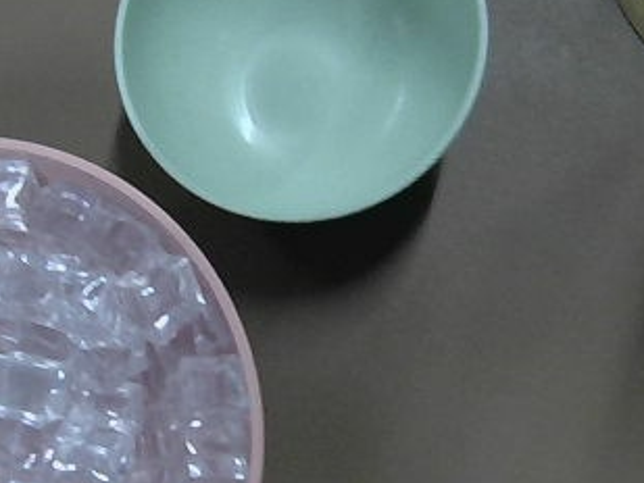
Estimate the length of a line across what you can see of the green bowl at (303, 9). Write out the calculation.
Real size: about 13.6 cm
Edges: (115, 39), (486, 39)
Size in the image = 486 - 115 = 371 px
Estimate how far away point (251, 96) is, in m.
0.403
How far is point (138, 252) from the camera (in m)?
0.328
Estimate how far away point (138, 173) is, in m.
0.413
